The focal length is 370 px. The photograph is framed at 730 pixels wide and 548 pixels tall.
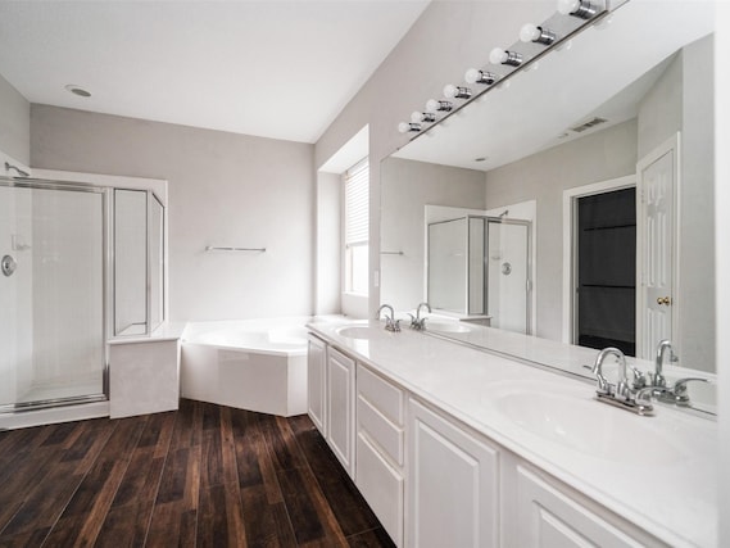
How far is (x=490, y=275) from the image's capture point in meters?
1.68

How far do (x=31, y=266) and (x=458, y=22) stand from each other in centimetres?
356

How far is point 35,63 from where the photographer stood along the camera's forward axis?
8.67 ft

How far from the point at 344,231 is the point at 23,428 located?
322cm

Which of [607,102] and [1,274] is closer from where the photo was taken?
[607,102]

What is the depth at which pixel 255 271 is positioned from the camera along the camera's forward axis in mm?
4129

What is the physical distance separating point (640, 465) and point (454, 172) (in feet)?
4.76

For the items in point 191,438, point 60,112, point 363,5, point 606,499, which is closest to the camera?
point 606,499

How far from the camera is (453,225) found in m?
1.90

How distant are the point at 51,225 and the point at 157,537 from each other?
2.59 meters

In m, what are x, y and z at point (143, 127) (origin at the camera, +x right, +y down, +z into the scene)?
(-2.23, -1.46, 3.65)

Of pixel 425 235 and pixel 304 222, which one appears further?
pixel 304 222

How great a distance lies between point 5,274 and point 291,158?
2767 millimetres

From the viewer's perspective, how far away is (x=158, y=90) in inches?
121

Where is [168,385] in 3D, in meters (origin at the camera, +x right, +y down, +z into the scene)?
(-1.60, 0.91, 2.97)

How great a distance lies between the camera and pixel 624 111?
113cm

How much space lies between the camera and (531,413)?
1129 millimetres

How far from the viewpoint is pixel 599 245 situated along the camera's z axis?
1229mm

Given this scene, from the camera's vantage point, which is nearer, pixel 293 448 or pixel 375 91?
pixel 293 448

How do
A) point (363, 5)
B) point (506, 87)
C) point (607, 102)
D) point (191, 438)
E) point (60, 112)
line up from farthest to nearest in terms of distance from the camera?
point (60, 112)
point (191, 438)
point (363, 5)
point (506, 87)
point (607, 102)

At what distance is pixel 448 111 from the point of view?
75.4 inches

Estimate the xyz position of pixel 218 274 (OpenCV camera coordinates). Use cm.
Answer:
(-160, 0, 398)

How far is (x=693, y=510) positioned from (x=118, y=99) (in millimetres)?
4215
